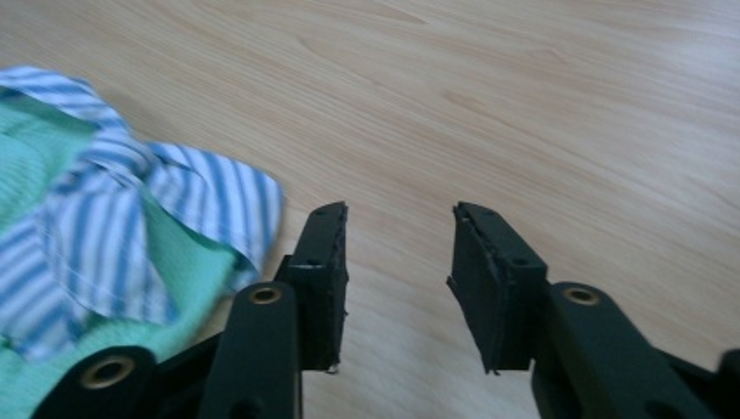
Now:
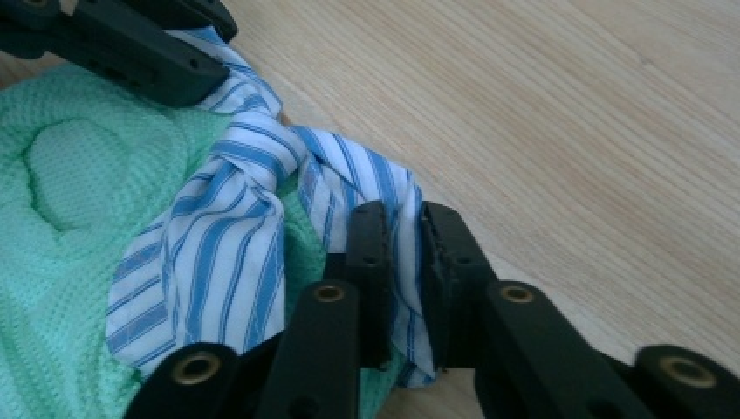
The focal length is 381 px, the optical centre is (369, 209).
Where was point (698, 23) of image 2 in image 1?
[405, 61]
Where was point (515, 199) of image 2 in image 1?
[301, 171]
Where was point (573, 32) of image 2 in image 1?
[332, 74]
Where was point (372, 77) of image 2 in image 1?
[198, 117]
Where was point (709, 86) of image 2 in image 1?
[414, 91]
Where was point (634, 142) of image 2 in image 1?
[374, 126]
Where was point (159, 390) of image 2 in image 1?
on the gripper
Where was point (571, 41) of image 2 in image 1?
[331, 79]
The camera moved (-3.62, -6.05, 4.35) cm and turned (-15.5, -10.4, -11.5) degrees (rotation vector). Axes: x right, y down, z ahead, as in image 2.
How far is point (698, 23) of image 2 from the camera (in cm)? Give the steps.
Same point in image 1: (405, 61)
Lens distortion: small
Without the rotation = (405, 61) rotated by (15.5, 10.4, 11.5) degrees = (536, -65)
Disparity in x = 536 - 698 = -162 px
Pixels from centre = 536 - 369 = 167 px
Depth = (focal length · move right - pixels from centre · move ahead) / disparity = (381 · (-3.62) - 167 · 4.35) / (-162) = (-1379.22 - 726.45) / (-162) = -2105.67 / (-162) = 13.0 cm
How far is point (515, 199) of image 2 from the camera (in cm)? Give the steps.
Same point in image 1: (301, 171)
Lens distortion: small
Without the rotation = (301, 171) rotated by (15.5, 10.4, 11.5) degrees = (389, 56)
Disparity in y = 56 - 199 = -143 px
Pixels from centre = 56 - 209 = -153 px
Depth = (focal length · move down - pixels from centre · move ahead) / disparity = (381 · (-6.05) - (-153) · 4.35) / (-143) = (-2305.05 - (-665.55)) / (-143) = -1639.5 / (-143) = 11.5 cm
